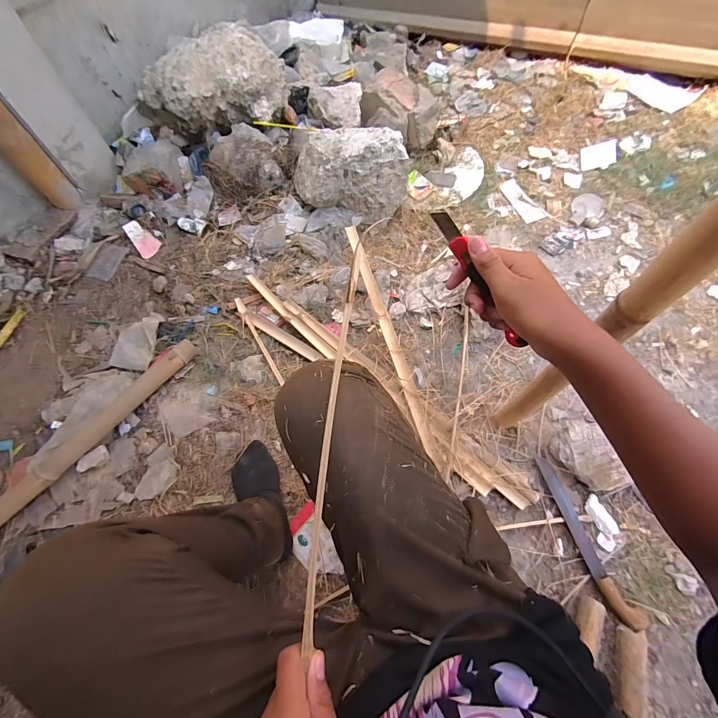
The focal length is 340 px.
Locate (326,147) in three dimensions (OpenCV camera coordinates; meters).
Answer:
(-0.094, -0.605, 0.984)

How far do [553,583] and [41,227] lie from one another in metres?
1.65

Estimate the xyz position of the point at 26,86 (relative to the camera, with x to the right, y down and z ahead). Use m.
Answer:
(-0.891, -0.730, 0.909)

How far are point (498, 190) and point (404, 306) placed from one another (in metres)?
0.56

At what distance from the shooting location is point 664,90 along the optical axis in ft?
4.10

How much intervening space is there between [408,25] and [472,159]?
0.86 m

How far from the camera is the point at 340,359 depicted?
0.38m

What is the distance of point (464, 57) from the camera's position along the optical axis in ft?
4.67

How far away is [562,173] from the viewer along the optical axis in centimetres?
116.6

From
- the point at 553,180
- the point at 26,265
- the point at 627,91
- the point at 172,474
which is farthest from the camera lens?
the point at 627,91

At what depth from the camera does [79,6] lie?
37.59 inches

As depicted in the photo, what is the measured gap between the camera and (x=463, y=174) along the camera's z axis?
1166mm

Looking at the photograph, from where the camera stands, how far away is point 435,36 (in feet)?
4.80

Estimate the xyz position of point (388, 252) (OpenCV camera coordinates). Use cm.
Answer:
(8.9, -32.9, 105.7)

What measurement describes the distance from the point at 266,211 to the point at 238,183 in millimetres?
123

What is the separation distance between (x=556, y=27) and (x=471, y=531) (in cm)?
181.3

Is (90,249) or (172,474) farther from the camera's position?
(90,249)

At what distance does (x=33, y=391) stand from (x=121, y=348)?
0.768 feet

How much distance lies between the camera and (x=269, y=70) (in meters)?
1.07

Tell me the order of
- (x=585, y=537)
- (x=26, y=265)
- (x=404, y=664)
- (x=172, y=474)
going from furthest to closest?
(x=26, y=265) → (x=172, y=474) → (x=585, y=537) → (x=404, y=664)

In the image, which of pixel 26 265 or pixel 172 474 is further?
pixel 26 265

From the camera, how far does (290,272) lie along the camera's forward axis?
1030mm

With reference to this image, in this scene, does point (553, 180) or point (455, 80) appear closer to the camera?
point (553, 180)
